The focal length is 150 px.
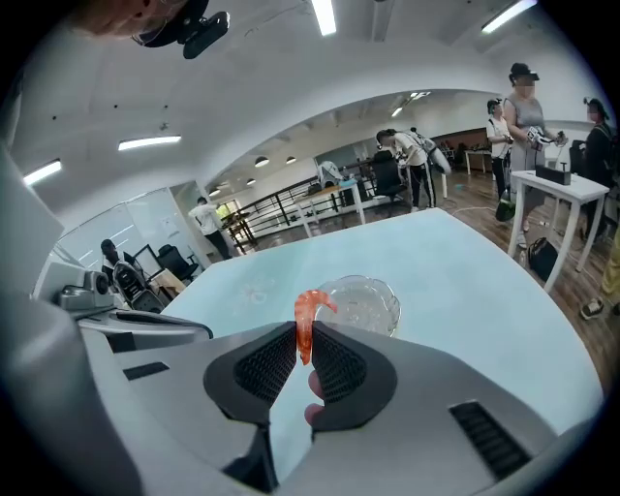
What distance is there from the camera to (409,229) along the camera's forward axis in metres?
0.382

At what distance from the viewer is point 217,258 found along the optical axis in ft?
12.192

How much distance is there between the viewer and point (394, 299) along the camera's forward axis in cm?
19.7

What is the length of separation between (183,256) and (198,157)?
2.625m

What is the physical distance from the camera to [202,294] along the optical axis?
50.4cm

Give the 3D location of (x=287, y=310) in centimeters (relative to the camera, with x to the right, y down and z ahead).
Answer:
(-4.6, 12.9, 29.5)

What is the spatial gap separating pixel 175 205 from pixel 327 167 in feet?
11.524

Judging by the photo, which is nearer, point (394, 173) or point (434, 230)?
point (434, 230)

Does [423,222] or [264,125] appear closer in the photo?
[423,222]

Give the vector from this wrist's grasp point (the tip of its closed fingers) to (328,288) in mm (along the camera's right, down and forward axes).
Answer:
(45, 22, 171)

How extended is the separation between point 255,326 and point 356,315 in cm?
20.7

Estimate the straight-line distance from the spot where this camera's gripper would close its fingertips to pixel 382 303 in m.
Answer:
0.165

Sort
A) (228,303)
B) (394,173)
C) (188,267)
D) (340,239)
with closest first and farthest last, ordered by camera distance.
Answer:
(228,303)
(340,239)
(394,173)
(188,267)

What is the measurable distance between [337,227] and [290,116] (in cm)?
237.6

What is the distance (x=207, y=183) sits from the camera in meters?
3.360

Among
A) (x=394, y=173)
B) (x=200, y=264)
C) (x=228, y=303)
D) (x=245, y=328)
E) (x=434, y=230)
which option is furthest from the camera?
(x=200, y=264)

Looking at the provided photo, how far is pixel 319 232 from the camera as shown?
259.5 cm

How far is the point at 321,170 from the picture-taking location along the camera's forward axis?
6.661ft

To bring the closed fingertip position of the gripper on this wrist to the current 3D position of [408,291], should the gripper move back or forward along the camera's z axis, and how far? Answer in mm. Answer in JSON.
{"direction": "forward", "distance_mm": 116}

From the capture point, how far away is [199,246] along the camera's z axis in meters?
3.130

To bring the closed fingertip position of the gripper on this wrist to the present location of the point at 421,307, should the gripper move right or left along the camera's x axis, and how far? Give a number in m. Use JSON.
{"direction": "right", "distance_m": 0.181}

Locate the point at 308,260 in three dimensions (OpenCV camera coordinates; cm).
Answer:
(-0.2, 3.3, 44.7)

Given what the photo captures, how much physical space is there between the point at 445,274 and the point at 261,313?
38.7cm

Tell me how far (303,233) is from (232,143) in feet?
8.832

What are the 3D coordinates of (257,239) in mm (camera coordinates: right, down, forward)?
(-1440, -267, 3942)

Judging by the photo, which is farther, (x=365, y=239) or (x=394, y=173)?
(x=394, y=173)

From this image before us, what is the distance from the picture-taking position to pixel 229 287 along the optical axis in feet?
1.579
